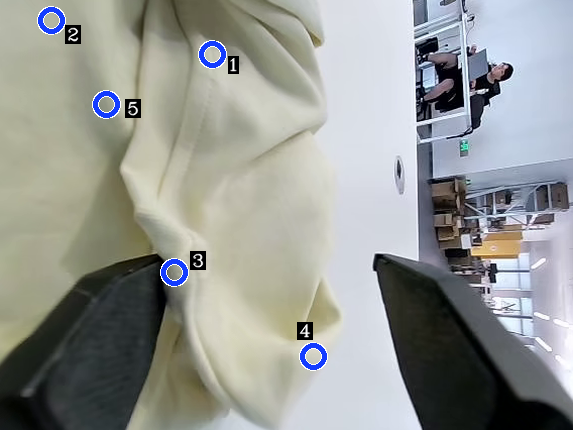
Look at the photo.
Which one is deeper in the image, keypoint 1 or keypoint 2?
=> keypoint 1
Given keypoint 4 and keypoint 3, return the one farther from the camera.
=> keypoint 4
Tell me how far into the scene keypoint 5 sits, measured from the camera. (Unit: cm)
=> 9.8
